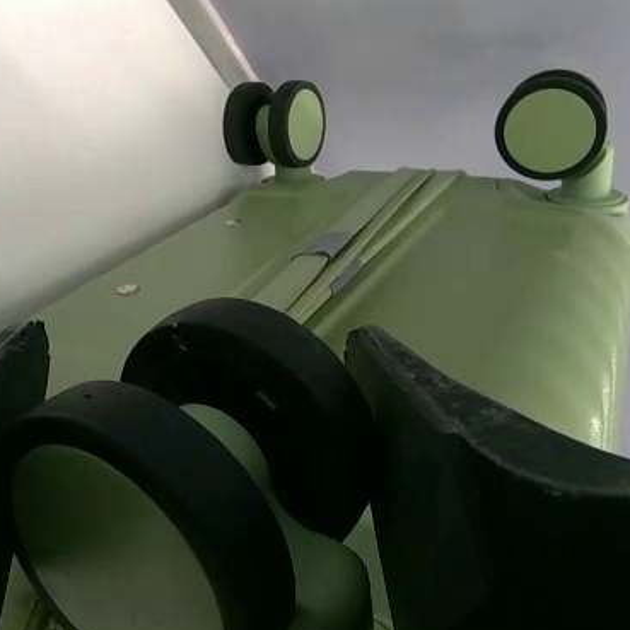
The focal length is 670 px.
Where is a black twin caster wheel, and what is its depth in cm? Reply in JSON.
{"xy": [169, 487], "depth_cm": 8.8}
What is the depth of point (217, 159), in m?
0.44
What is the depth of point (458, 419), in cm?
8.7
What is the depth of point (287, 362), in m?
0.11
